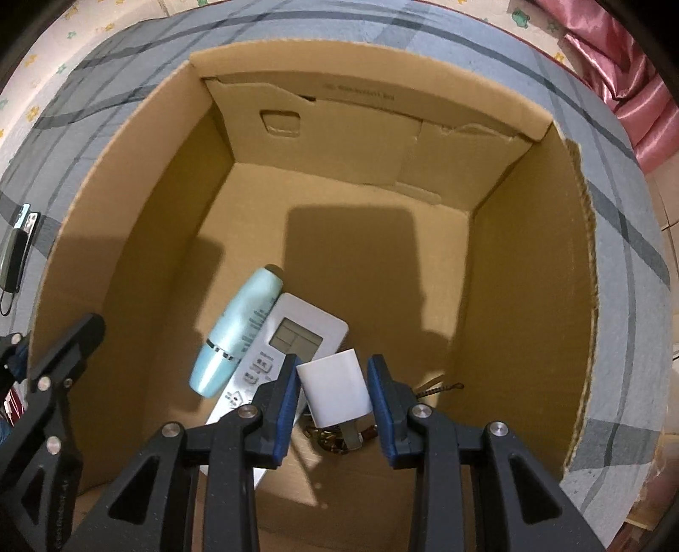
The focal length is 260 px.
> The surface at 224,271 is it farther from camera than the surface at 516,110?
yes
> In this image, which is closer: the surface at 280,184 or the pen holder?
pen holder not visible
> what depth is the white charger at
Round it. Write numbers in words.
eleven centimetres
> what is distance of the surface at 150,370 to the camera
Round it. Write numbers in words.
sixteen centimetres
